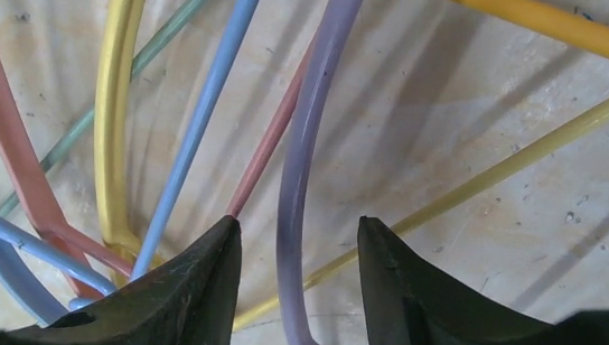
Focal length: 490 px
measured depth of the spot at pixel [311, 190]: 17.0 centimetres
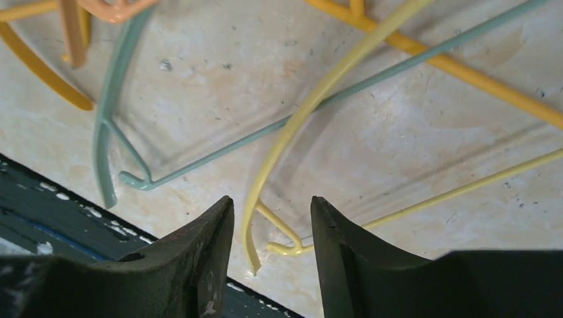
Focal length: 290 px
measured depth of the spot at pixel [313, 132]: 19.3 centimetres
